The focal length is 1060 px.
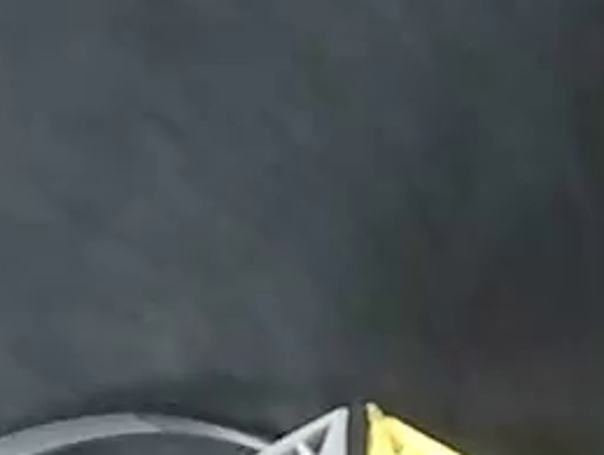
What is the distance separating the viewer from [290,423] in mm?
155

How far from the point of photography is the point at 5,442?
0.16m

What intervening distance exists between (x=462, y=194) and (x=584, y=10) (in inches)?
1.24

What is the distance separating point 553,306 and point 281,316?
0.04m

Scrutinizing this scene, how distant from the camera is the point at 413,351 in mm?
152

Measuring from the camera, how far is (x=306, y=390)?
155mm

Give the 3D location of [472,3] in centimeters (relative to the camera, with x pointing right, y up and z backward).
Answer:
(2.5, 3.3, -15.4)

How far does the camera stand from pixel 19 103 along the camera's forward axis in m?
0.17

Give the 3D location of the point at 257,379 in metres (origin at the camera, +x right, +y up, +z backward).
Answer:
(-0.007, -0.022, -0.157)

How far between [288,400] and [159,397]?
0.02 metres

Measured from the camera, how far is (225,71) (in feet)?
0.53

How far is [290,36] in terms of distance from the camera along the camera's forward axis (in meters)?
0.16

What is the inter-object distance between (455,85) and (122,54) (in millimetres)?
50

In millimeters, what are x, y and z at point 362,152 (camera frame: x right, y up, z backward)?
(9, 11, -156)

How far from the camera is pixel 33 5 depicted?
0.17 meters

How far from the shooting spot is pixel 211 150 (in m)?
0.16

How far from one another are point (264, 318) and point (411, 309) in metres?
0.02

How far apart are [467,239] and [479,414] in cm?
2.5
